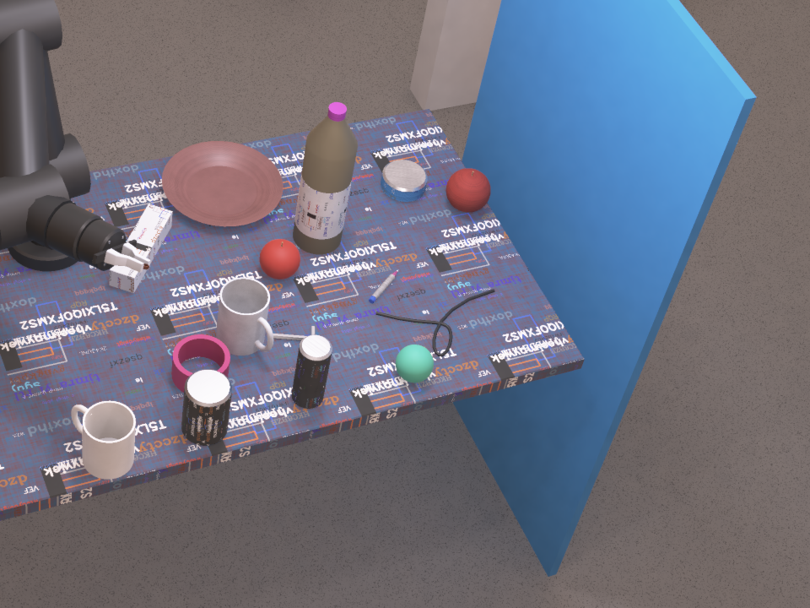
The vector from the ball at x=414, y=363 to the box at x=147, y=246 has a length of 1.7 feet.
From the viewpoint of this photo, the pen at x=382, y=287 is 9.2 feet away.
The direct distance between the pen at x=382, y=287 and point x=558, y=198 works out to 1.3 feet.
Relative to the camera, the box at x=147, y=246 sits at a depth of 9.0 feet.
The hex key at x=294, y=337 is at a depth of 8.9 feet.
